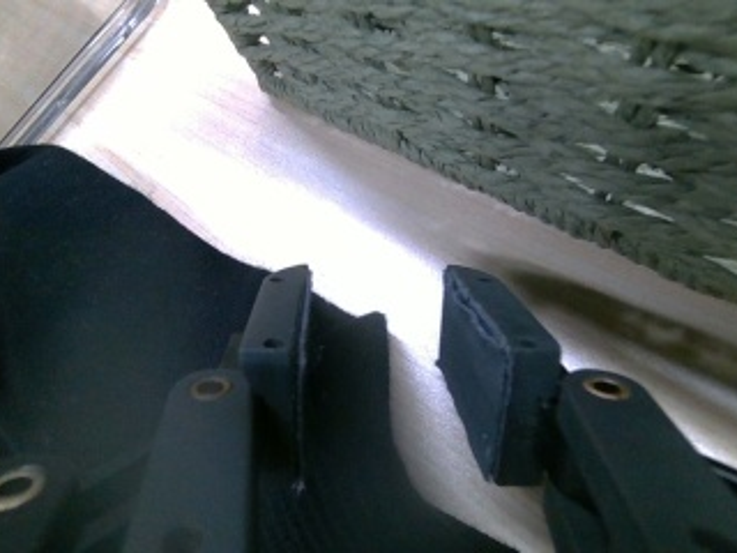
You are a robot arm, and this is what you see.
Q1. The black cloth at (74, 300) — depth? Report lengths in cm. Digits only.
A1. 14.3

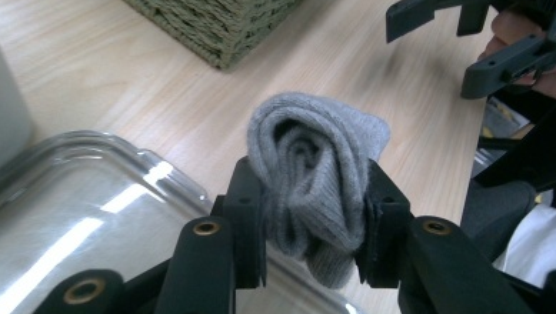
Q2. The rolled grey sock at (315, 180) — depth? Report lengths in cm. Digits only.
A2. 8.2

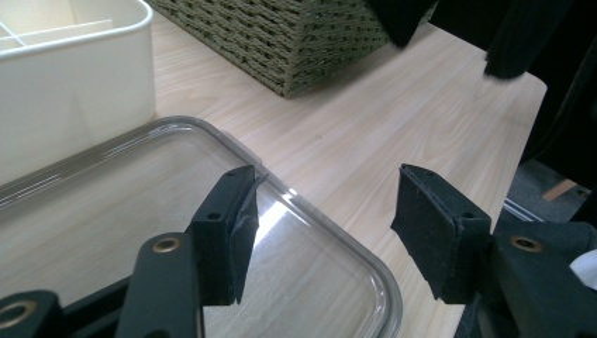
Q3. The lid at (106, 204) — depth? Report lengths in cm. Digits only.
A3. 17.6

